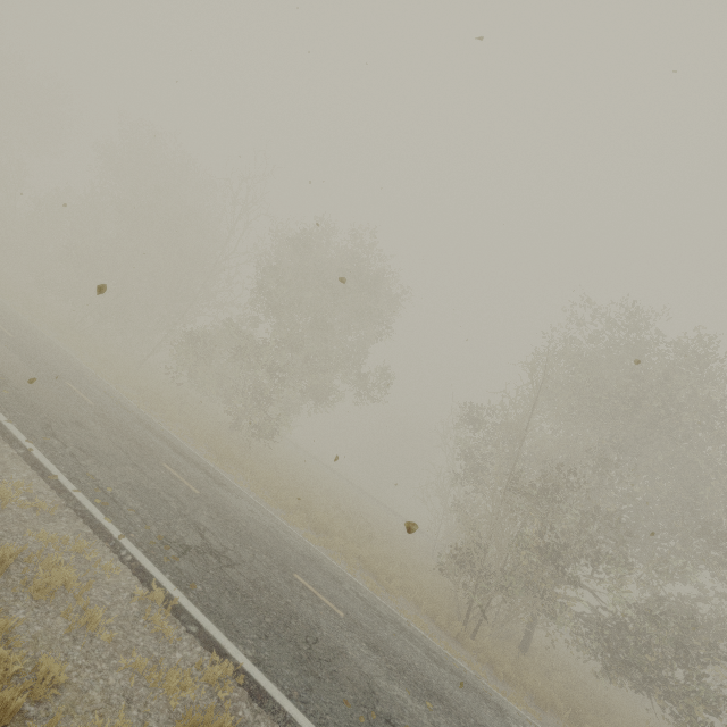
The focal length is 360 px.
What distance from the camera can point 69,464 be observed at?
7.53 meters

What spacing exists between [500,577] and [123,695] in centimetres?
1337

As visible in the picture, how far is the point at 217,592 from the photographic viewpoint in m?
6.46

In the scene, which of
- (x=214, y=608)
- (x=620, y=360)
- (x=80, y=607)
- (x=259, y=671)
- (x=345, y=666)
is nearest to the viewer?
(x=80, y=607)

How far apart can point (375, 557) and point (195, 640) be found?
12918 mm

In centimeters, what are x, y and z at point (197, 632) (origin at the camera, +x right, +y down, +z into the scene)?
(-249, 402, 544)

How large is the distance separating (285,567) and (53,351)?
13817 mm

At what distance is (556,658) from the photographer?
61.0 feet

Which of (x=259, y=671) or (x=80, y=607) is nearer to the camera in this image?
(x=80, y=607)

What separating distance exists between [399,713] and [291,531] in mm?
6932

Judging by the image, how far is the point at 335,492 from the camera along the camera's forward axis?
26.7m

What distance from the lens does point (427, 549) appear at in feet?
97.1

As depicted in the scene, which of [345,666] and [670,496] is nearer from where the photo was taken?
[345,666]

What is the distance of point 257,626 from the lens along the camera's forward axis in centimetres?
624

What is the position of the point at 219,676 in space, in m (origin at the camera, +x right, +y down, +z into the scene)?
(-1.94, 4.22, 4.90)

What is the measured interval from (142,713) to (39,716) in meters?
1.00

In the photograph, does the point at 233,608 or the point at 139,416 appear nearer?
the point at 233,608

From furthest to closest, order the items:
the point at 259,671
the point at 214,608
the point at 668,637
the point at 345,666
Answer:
the point at 668,637 > the point at 345,666 > the point at 214,608 > the point at 259,671

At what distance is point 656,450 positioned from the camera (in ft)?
58.3

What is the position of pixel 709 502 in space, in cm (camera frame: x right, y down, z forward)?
(1511, 608, 1588)
